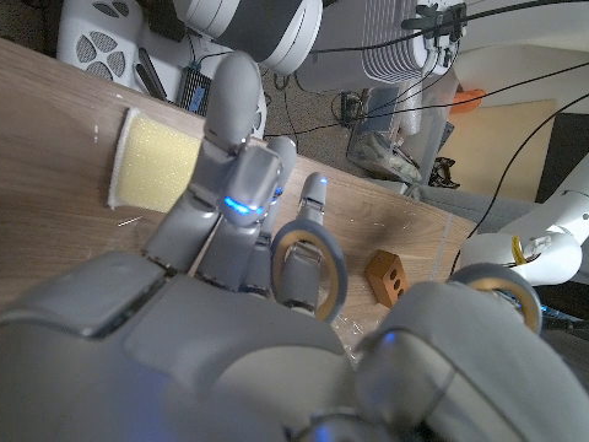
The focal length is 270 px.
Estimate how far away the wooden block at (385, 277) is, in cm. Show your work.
True span ≈ 6.3 cm
Edges: (371, 284), (402, 270)
Span in the image = √((402 − 371)² + (284 − 270)²) = 34 px
Depth = focal length × true span ÷ span in the image = 270 × 6.3 ÷ 34 = 50.0 cm
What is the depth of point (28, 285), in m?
0.22
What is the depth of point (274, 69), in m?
0.54
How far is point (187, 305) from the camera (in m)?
0.07
